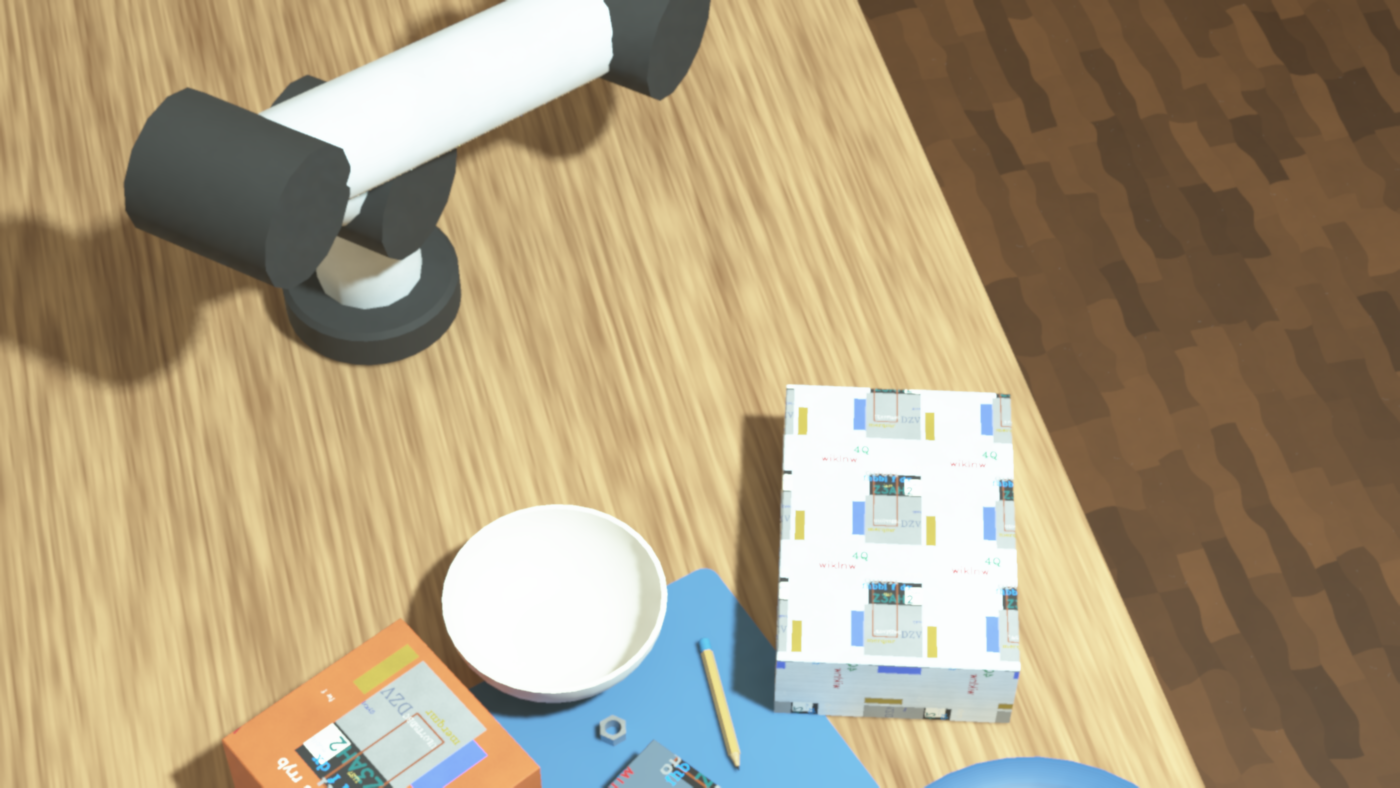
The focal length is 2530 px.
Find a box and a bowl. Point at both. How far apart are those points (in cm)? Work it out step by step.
Box: pixel (897, 555), depth: about 161.5 cm
Bowl: pixel (554, 602), depth: about 166.4 cm
Gap across the image: about 22.5 cm
Depth gap = 166.4 - 161.5 = 4.9 cm
Distance = sqrt(gap across the image^2 + depth gap^2) = sqrt(22.5^2 + 4.9^2) = 23.0 cm
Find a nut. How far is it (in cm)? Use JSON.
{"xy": [613, 723], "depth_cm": 160.8}
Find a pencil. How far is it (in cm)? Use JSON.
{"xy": [720, 701], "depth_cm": 161.5}
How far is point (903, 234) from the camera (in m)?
1.87
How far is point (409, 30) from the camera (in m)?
2.00
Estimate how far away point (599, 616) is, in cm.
165.7
